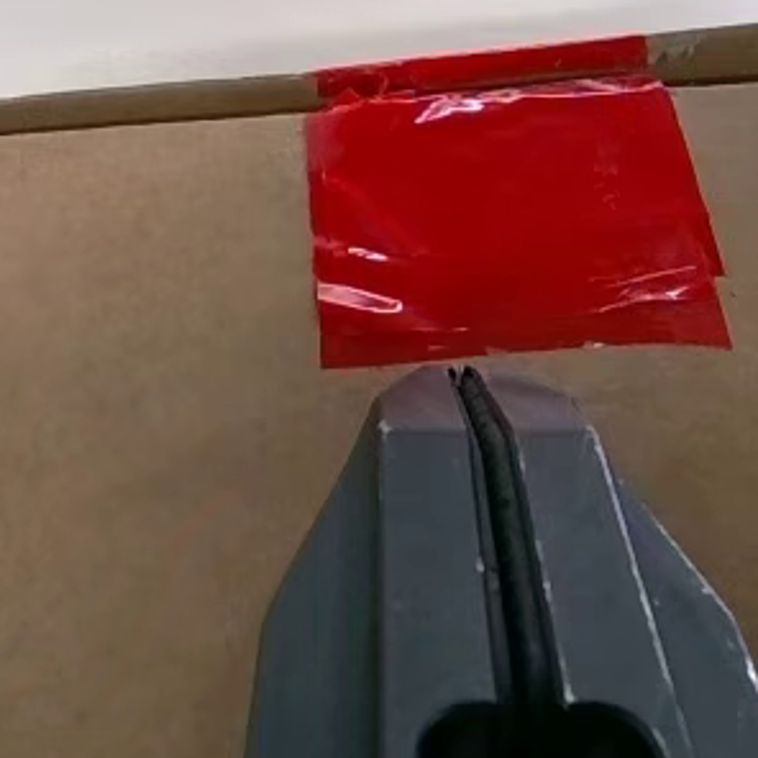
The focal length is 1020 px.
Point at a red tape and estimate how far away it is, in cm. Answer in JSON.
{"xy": [510, 218], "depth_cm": 12.0}
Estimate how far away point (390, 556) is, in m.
0.063
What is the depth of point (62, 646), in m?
0.093
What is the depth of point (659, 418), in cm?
10.4
